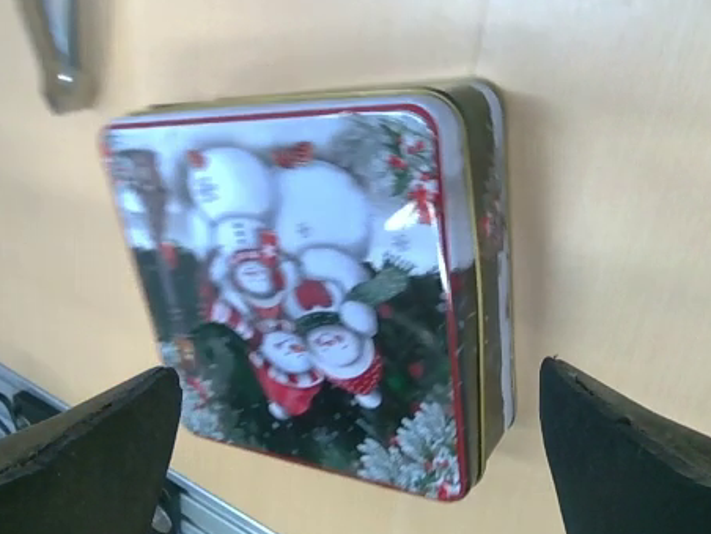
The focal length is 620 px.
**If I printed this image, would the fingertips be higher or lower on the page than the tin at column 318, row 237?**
lower

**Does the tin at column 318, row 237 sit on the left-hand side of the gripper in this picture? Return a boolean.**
true

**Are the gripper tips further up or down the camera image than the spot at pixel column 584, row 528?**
up

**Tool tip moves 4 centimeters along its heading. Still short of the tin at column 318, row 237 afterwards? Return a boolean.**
true

